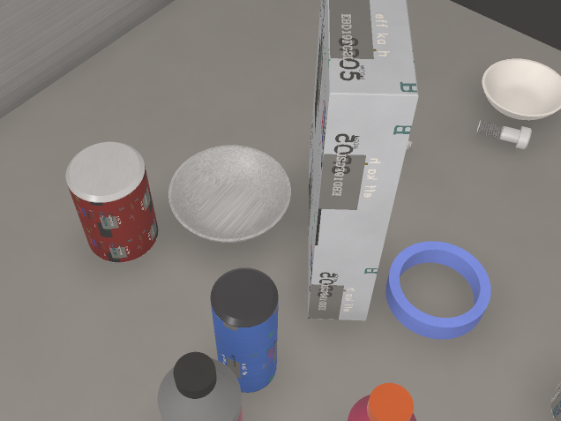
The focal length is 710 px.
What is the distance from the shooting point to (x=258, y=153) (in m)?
0.769

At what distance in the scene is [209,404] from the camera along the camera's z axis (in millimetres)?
506

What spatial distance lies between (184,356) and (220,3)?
0.614 m

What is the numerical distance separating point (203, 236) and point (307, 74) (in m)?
0.297

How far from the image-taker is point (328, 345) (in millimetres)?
669

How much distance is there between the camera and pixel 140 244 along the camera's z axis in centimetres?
70.5

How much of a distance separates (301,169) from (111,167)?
0.232 meters

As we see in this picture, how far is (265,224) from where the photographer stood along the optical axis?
2.411ft

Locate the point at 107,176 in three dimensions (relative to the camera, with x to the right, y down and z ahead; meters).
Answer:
(-0.160, -0.031, 0.646)

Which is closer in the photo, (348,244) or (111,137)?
(348,244)

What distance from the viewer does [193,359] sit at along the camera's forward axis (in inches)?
19.73

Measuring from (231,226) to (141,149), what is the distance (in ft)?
0.512

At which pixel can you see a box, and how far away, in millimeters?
(356, 147), 487 millimeters

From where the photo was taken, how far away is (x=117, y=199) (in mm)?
636

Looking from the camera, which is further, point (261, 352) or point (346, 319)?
point (346, 319)

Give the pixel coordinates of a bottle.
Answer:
(200, 392)

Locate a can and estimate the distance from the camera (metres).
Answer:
(113, 200), 0.635 metres

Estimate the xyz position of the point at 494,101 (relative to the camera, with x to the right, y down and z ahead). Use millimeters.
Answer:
(246, -126, 828)

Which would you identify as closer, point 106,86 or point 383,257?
point 383,257

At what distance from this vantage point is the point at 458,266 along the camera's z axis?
0.715 meters
